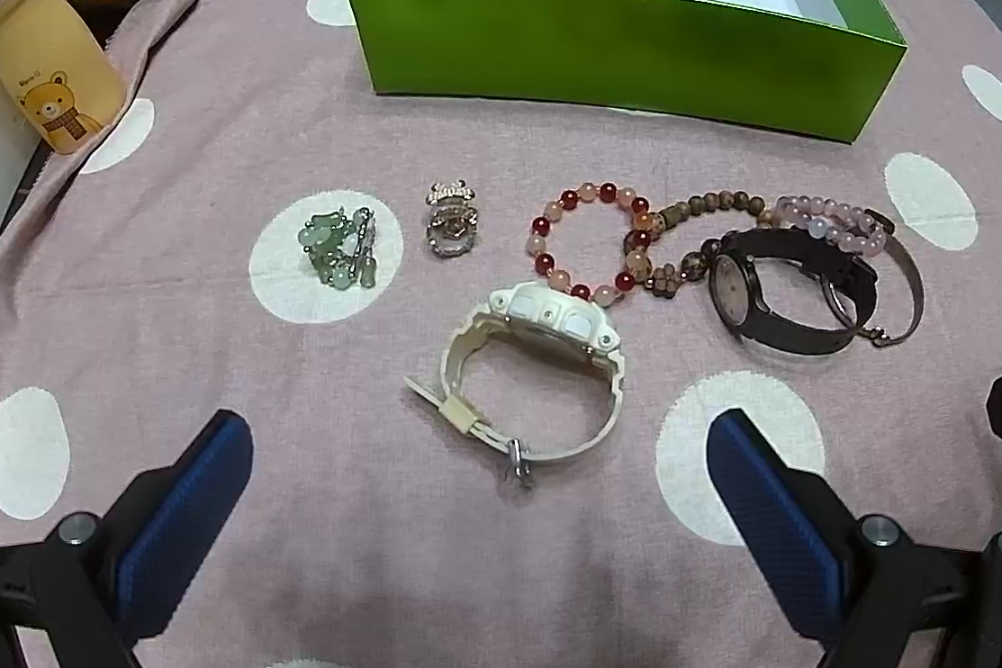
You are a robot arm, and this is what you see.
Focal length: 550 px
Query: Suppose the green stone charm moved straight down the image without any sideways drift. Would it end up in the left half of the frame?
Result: yes
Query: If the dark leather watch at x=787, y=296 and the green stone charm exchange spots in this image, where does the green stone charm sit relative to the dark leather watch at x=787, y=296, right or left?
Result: right
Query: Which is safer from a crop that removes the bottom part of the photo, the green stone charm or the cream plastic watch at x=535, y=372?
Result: the green stone charm
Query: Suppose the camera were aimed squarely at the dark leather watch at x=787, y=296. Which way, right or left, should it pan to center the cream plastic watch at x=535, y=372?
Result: left
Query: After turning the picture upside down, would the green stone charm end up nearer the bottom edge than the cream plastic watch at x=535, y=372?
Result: yes
